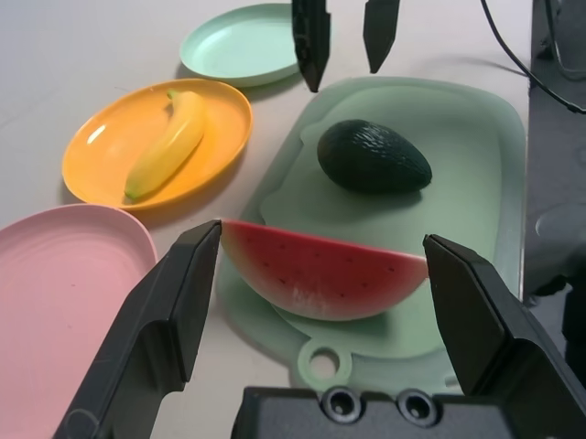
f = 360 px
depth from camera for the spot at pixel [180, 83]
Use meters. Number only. 0.43
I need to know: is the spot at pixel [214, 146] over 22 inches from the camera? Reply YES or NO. NO
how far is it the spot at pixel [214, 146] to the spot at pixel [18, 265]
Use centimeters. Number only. 20
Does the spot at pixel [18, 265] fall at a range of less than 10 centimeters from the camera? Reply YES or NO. NO
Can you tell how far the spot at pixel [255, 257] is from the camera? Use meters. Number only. 0.22
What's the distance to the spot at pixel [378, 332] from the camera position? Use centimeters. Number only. 23
